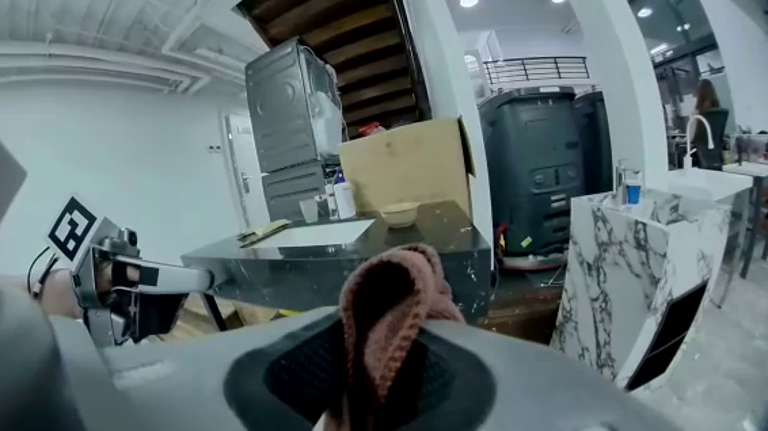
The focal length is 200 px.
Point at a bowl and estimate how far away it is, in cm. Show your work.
Pixel: (399, 214)
Edge pixels: (381, 218), (417, 212)
Size in the image = √((417 - 381)² + (218 - 212)²) = 36 px
True size ≈ 9.9 cm
Depth = focal length × true size / size in the image = 200 × 9.9 / 36 = 55.0 cm
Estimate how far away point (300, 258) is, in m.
0.446
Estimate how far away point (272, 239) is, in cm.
74.6
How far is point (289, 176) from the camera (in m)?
1.290
